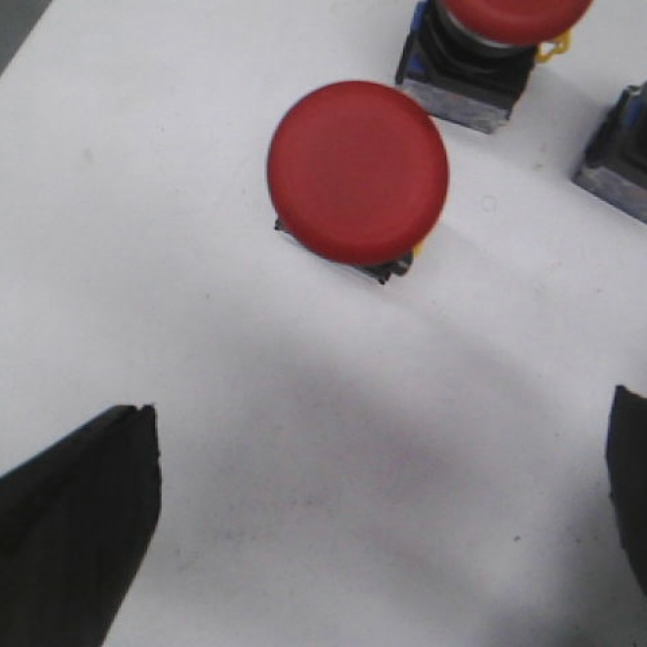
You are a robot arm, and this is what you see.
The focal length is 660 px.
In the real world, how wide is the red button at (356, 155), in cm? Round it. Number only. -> 4
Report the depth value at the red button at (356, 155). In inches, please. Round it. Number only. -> 5
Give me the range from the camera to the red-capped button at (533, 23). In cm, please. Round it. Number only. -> 14
